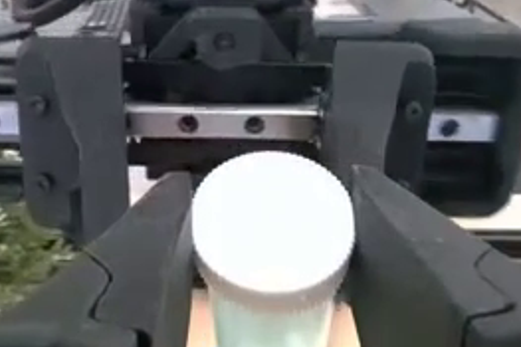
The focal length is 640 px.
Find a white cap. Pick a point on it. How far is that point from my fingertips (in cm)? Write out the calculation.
Where the fingertips would meet: pixel (257, 201), depth ≈ 10.9 cm
White cap: pixel (272, 207), depth ≈ 10.6 cm
Forward = object depth - fingertip depth = 10.6 - 10.9 = -0.3 cm
Right of the fingertips ≈ 0.2 cm
Down from the fingertips ≈ 0.1 cm
Total distance = √(forward² + right² + down²) = √((-0.3)² + 0.2² + 0.1²) = 0.4 cm
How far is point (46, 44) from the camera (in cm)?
17.7
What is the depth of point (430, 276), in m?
0.070
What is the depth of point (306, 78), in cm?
20.0
